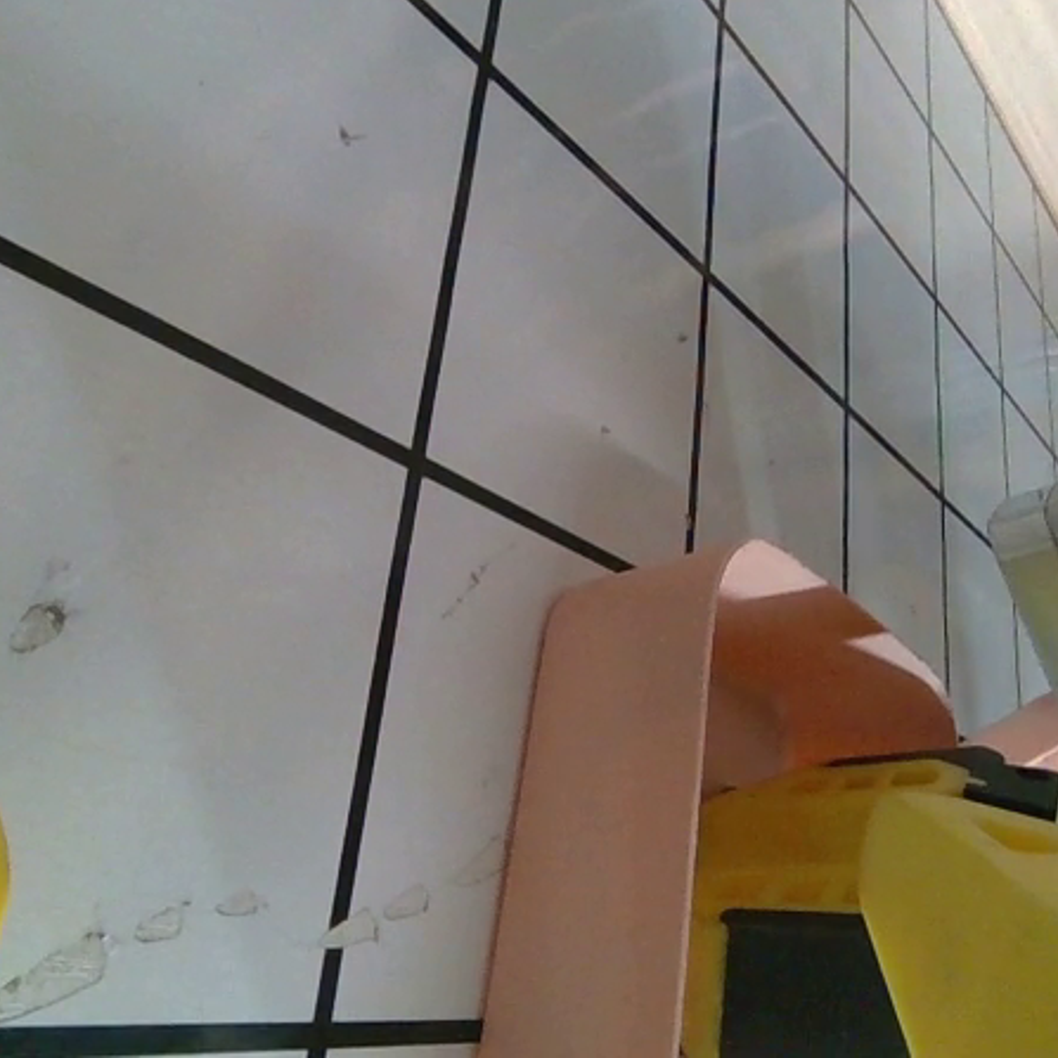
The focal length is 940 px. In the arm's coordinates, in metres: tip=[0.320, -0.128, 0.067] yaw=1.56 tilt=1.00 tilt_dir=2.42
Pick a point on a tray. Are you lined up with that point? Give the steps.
Tray: pixel (614, 824)
Spot straight below the gripper: (137, 798)
Error right in the image ~ 0.074 m
Error up in the image ~ -0.007 m
Image right, in the arm's axes = (cos(yaw), sin(yaw)) = (cos(1.56), sin(1.56)) = (0.011, 1.000)
Image up, in the arm's axes = (-sin(yaw), cos(yaw)) = (-1.000, 0.011)
Move = error right * image right + error up * image up = 0.074 * (0.011, 1.000) + (-0.007) * (-1.000, 0.011) = (0.008, 0.074) m
New position = tip + move = (0.320, -0.128) + (0.008, 0.074) = (0.328, -0.054) m
Length of the move = sqrt(0.008**2 + 0.074**2) = 0.074 m
Lined up (within 0.02 m)? 0.074 >= 0.02, so no
